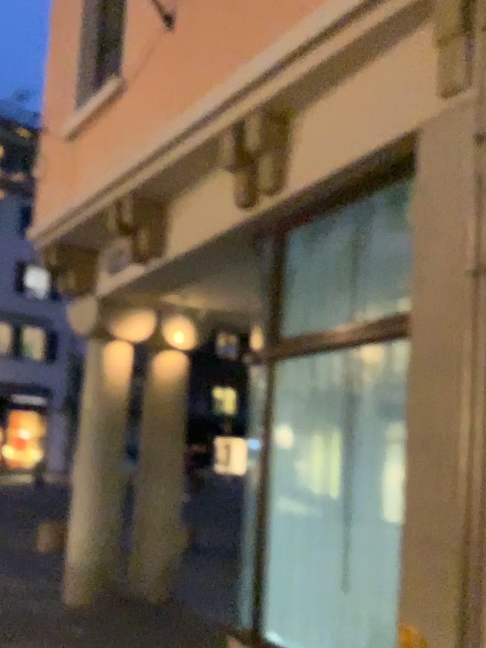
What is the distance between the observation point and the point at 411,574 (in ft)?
11.5

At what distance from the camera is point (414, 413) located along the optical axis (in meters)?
3.61

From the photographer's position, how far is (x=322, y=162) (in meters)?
4.66

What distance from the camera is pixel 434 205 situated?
372cm

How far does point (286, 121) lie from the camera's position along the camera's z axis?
4.98 metres

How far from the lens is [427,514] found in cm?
347

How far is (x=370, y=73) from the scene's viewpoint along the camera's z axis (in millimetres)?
4333

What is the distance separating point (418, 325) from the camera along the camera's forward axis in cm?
367

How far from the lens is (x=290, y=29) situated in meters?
4.61
